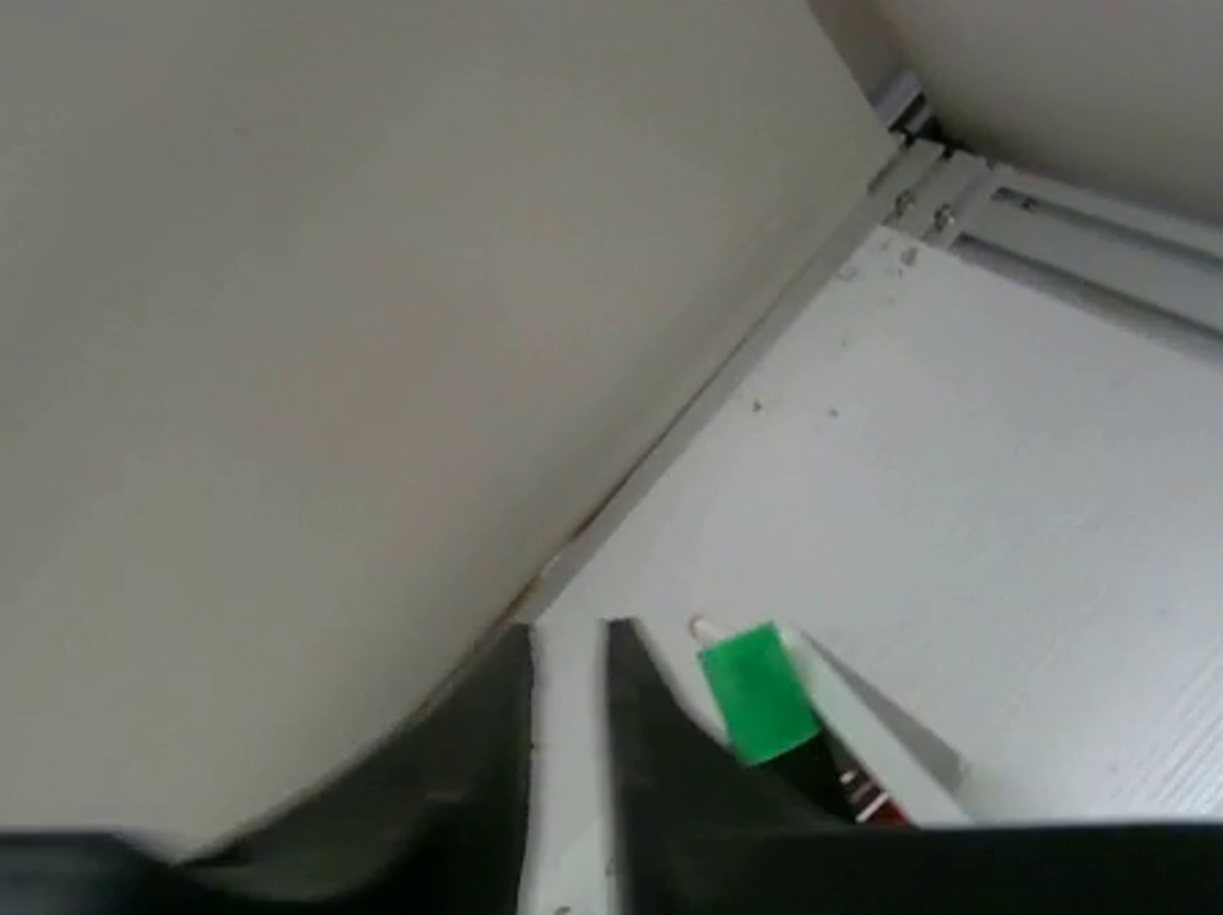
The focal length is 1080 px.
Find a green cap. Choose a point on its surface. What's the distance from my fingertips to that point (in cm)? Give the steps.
Where the fingertips would meet: at (572, 645), depth ≈ 14.9 cm
Green cap: at (753, 676), depth ≈ 29.0 cm
Forward = object depth - fingertip depth = 29.0 - 14.9 = 14.1 cm
Right of the fingertips ≈ 4.4 cm
Down from the fingertips ≈ 2.7 cm
Total distance = sqrt(forward^2 + right^2 + down^2) = sqrt(14.1^2 + 4.4^2 + 2.7^2) = 15.0 cm
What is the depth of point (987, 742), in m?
0.388
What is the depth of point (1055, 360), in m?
0.446
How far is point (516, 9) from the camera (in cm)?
44.4
